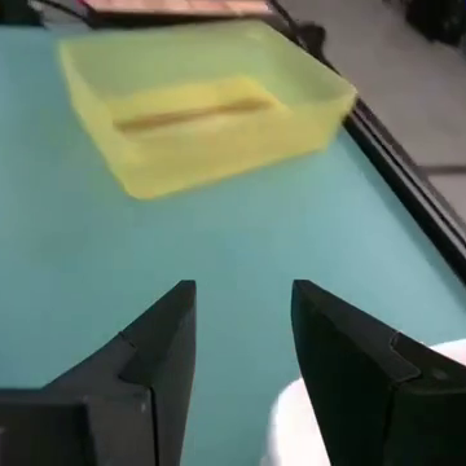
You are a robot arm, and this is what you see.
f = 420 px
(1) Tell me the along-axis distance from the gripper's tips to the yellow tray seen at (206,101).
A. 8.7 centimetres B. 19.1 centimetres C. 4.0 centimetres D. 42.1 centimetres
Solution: D
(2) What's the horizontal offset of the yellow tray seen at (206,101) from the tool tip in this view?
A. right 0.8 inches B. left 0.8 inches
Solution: B
